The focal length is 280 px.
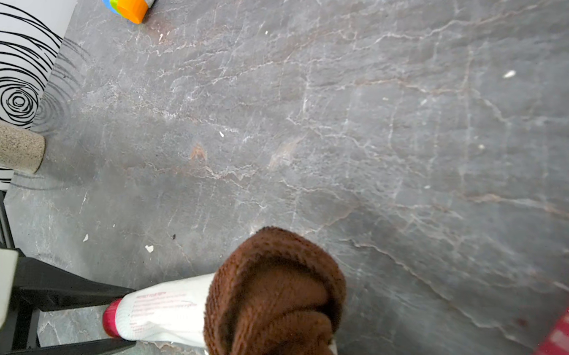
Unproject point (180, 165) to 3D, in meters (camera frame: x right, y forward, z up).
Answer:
(-0.085, 0.220, 0.009)

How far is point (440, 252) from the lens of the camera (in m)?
0.124

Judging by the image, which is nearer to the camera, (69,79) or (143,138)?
(143,138)

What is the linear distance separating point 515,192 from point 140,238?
0.234 metres

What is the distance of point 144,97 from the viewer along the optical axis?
10.77 inches

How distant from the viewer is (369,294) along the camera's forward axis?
5.17 inches

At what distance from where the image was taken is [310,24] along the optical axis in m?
0.190

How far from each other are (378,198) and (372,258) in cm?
2.6

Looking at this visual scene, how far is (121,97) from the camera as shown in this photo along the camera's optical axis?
30.1 centimetres

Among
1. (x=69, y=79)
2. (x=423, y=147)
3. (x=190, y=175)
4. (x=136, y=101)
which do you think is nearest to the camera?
(x=423, y=147)

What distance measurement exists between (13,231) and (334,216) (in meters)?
0.545

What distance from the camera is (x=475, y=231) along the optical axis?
0.121 m

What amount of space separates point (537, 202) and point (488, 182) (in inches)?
0.58

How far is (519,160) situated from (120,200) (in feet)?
0.909

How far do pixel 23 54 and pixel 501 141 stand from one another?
28.16 inches

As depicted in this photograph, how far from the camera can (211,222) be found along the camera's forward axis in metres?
0.188

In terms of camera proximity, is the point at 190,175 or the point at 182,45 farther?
the point at 182,45

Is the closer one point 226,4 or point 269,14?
point 269,14

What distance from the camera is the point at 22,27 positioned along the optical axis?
0.475m

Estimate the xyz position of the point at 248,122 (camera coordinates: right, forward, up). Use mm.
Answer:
(-26, 195, 34)

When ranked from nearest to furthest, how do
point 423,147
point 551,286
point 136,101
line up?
1. point 551,286
2. point 423,147
3. point 136,101

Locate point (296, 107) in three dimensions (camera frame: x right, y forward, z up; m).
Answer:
(0.005, 0.178, 0.038)

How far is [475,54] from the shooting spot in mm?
140
